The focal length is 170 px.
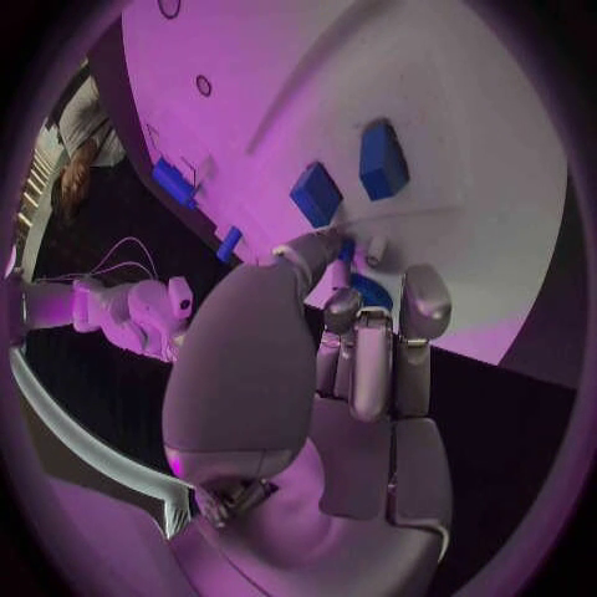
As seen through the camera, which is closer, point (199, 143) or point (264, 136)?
point (264, 136)

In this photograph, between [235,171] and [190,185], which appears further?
[190,185]

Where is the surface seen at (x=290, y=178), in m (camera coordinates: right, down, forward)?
(-0.006, -0.059, 0.092)

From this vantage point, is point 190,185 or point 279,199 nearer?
point 279,199

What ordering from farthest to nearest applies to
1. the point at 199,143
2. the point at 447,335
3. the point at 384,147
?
the point at 447,335
the point at 199,143
the point at 384,147

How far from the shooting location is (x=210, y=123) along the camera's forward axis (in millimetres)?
82

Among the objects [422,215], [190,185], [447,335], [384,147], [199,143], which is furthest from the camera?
[190,185]

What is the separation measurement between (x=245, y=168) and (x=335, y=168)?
75 millimetres

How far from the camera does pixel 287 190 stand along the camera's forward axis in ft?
0.33

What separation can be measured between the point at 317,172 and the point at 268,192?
2.33 inches

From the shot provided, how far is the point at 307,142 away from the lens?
6.6 cm

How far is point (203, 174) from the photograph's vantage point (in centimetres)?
13.1

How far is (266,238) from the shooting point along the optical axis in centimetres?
18.0

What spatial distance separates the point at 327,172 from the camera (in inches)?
2.84

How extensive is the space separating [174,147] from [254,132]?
0.320 feet

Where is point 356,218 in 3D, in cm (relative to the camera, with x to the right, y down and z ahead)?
(3.1, -3.6, 8.7)

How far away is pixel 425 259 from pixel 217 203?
22.4cm

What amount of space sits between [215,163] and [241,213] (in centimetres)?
5.2

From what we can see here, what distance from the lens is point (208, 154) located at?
0.11 m

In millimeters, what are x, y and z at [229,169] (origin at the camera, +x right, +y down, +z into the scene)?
(-60, -88, 119)

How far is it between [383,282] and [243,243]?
0.602 feet

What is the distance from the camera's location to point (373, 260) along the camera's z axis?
0.10 meters

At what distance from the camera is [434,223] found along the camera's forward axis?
0.06m
